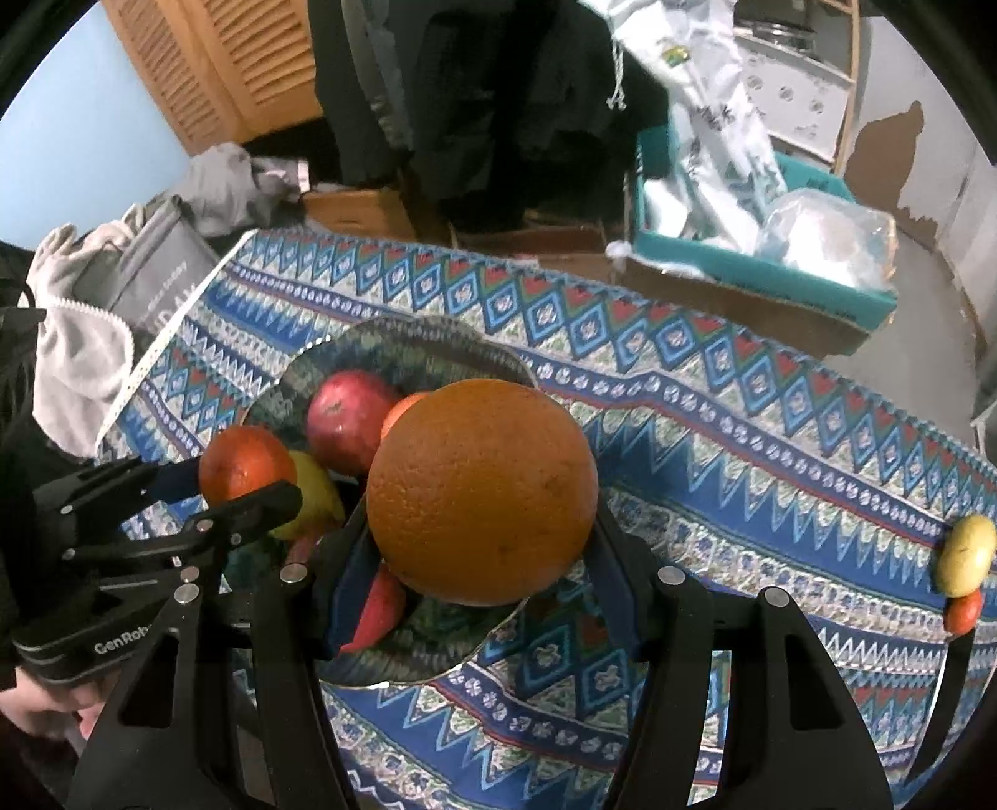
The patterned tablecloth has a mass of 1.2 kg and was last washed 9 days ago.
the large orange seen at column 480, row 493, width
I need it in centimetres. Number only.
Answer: 5.7
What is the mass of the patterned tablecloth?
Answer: 1.2 kg
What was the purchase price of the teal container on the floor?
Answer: The photo does not show what the teal container cost, so its price cannot be determined.
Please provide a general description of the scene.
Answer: Two black grippers hold round orange-coloured fruits above a table covered with a blue patterned cloth, where a dark bowl contains more fruit. Further items lie at the right side of the table. Behind it are clothes, a wooden louvred door and a teal container filled with plastic bags.
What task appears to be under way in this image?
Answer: Grippers appear to be picking up and moving pieces of fruit at a bowl on a table.
